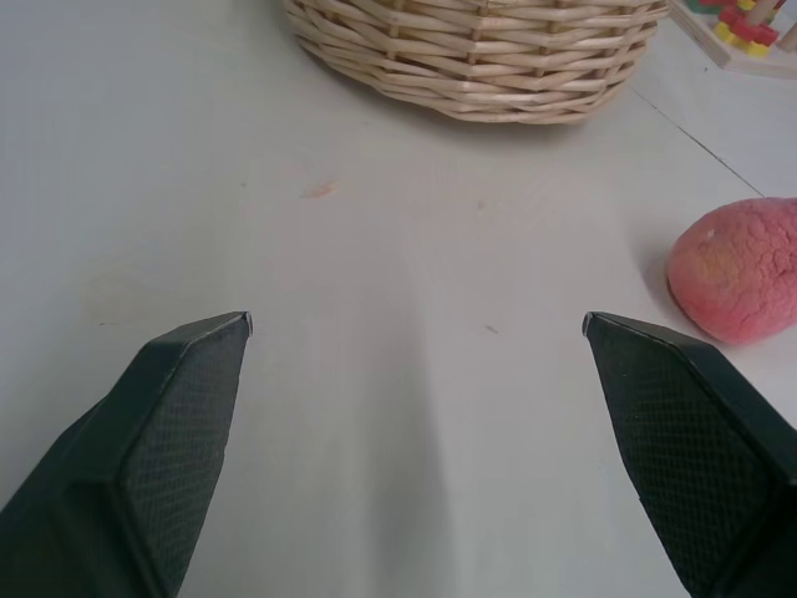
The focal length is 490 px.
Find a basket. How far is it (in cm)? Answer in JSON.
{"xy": [480, 56], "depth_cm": 20.5}
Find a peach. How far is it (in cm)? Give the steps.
Position in the image: (737, 267)
Opposite edges: (731, 203), (731, 345)
Size in the image = 345 - 203 = 142 px
True size ≈ 5.9 cm
Depth = focal length * true size / size in the image = 490 * 5.9 / 142 = 20.4 cm
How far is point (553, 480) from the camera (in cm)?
15.5
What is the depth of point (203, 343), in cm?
7.8
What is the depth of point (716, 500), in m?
0.063
